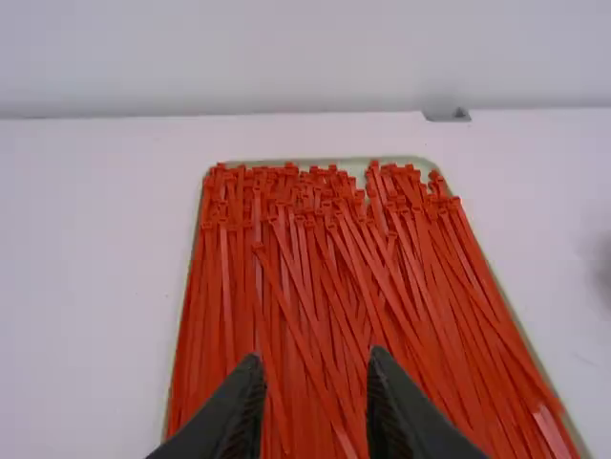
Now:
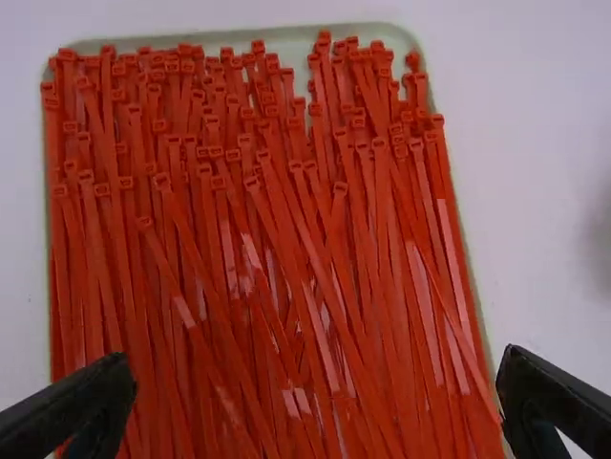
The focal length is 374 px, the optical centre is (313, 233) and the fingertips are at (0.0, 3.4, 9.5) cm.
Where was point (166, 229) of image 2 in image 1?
[272, 249]
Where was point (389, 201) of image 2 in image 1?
[428, 242]
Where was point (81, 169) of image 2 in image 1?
[220, 216]
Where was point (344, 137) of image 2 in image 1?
[392, 207]
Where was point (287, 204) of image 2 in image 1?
[355, 241]
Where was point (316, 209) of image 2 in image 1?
[376, 245]
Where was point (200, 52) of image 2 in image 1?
[297, 169]
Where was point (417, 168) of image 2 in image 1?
[446, 225]
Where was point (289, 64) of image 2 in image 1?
[353, 175]
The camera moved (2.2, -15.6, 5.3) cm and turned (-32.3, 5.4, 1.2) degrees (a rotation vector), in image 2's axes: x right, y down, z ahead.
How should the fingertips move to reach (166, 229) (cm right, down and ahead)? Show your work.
Same point in image 1: (272, 249)
Lens distortion: small
With the camera's turn undone = (272, 249) rotated by (32.3, -5.4, -1.2) degrees = (224, 18)
Disparity in y = 18 - 229 = -211 px
Pixels from centre = 18 - 233 = -215 px
Depth = (focal length · move down - pixels from centre · move ahead) / disparity = (374 · (-15.6) - (-215) · 5.3) / (-211) = (-5834.4 - (-1139.5)) / (-211) = -4694.9 / (-211) = 22.3 cm
Right of the camera = (x - centre x) · depth / focal length = (166 - 313) · 22.3 / 374 = -8.8 cm
Down from the camera = (y - centre y) · depth / focal length = (229 - 233) · 22.3 / 374 = -0.2 cm
From the fingertips = (right, down, depth) - fingertips = (-8.8, -0.2, 22.3) - (0.0, 3.4, 9.5) = (-8.8, -3.6, 12.8) cm
Between the fingers? no
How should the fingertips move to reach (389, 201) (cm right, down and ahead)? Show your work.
Same point in image 1: (428, 242)
Lens distortion: small
With the camera's turn undone = (428, 242) rotated by (32.3, -5.4, -1.2) degrees = (403, 9)
Disparity in y = 9 - 201 = -192 px
Pixels from centre = 9 - 233 = -224 px
Depth = (focal length · move down - pixels from centre · move ahead) / disparity = (374 · (-15.6) - (-224) · 5.3) / (-192) = (-5834.4 - (-1187.2)) / (-192) = -4647.2 / (-192) = 24.2 cm
Right of the camera = (x - centre x) · depth / focal length = (389 - 313) · 24.2 / 374 = 4.9 cm
Down from the camera = (y - centre y) · depth / focal length = (201 - 233) · 24.2 / 374 = -2.1 cm
From the fingertips = (right, down, depth) - fingertips = (4.9, -2.1, 24.2) - (0.0, 3.4, 9.5) = (4.9, -5.5, 14.7) cm
Between the fingers? no
